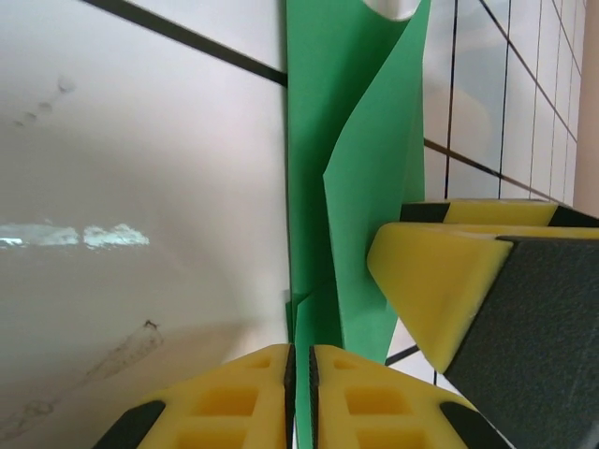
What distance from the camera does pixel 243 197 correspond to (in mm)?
99

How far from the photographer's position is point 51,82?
6.6 centimetres

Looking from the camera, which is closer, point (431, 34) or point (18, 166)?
point (18, 166)

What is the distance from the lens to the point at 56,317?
6.8cm

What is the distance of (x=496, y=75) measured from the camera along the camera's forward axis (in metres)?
0.253

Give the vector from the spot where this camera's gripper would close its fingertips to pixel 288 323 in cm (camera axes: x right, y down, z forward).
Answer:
(-0.4, -0.4, 2.0)

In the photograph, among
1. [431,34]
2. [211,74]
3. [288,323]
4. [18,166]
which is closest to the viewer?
[18,166]

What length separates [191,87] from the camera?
86 mm

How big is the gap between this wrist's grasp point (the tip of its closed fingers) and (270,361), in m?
0.016

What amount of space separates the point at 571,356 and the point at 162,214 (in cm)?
9.3

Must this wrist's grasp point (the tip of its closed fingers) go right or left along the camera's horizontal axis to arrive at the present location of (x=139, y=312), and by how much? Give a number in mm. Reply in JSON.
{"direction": "left", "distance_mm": 36}

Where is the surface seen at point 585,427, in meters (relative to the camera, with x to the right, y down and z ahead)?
(0.060, 0.042, 0.077)

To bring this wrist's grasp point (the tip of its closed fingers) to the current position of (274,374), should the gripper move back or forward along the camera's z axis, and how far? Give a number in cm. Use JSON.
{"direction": "back", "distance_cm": 2.0}

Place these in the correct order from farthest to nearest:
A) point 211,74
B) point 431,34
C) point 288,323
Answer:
1. point 431,34
2. point 288,323
3. point 211,74

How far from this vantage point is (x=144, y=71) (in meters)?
0.078

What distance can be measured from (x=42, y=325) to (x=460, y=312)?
0.086 m

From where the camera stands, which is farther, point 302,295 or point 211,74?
point 302,295

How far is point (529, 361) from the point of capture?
80 millimetres

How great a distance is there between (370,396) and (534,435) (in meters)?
0.042

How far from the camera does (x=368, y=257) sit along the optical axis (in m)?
0.117

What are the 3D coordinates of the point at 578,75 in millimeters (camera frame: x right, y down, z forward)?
(411, -222, 536)

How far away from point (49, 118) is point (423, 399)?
0.083 metres

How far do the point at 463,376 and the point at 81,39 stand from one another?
107 millimetres

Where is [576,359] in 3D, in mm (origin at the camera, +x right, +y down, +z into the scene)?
(58, 28, 76)

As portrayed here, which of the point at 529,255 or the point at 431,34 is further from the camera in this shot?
the point at 431,34

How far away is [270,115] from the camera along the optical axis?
10.5cm

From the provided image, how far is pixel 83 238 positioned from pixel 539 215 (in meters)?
0.152
